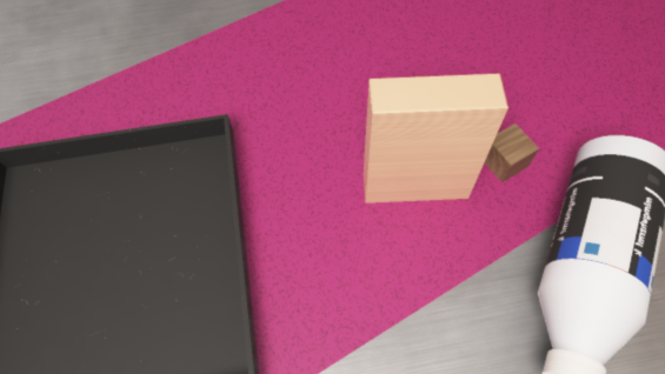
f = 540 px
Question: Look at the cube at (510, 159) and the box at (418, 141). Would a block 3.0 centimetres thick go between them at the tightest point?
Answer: nope

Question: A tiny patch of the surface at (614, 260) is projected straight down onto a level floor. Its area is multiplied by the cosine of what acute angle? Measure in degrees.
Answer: 3

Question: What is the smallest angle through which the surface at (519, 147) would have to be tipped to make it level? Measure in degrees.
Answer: 0

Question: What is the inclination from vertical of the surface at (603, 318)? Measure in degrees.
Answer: 62

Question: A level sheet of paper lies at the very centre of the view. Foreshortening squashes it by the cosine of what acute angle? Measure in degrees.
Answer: 28

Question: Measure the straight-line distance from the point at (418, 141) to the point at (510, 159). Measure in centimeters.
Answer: 8.9

